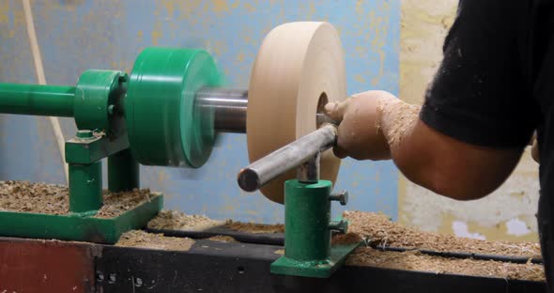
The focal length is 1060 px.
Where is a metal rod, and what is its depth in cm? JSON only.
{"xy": [286, 158], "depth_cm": 190.6}
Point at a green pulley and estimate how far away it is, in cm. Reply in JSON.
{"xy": [170, 107], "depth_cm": 238.9}
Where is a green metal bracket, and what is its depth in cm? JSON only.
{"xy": [310, 232], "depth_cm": 214.9}
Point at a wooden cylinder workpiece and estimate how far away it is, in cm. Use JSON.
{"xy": [293, 93], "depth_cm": 227.9}
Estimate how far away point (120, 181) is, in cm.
260.8
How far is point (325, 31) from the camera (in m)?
2.445
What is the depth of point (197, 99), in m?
2.480
